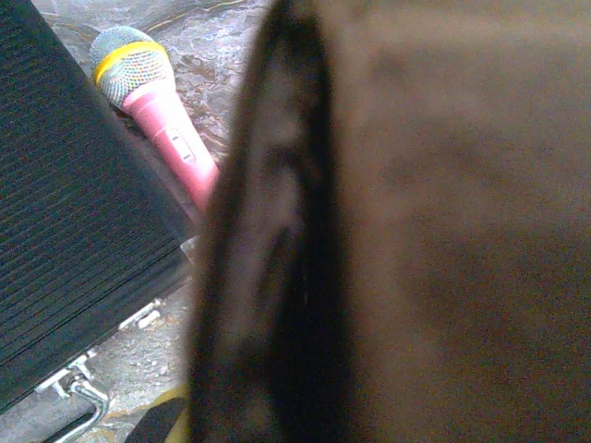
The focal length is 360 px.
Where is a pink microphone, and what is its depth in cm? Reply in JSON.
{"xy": [171, 138], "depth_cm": 23.9}
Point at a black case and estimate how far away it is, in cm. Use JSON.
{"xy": [74, 185], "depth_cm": 18.9}
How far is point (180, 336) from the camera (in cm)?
24.6
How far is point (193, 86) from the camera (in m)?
0.286
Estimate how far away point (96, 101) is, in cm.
20.6
